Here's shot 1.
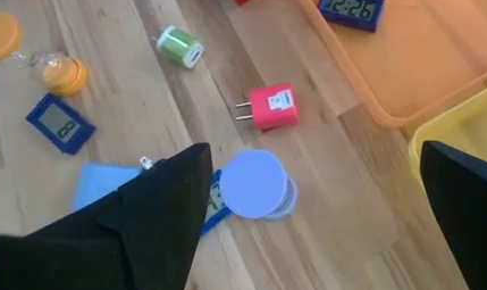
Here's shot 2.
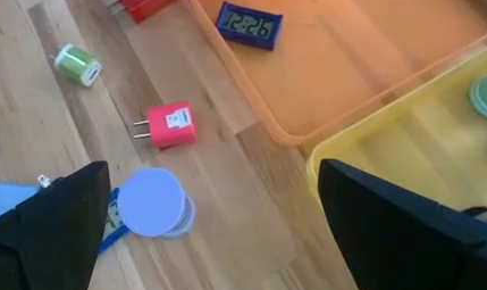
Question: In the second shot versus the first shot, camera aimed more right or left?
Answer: right

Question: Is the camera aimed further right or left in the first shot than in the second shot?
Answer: left

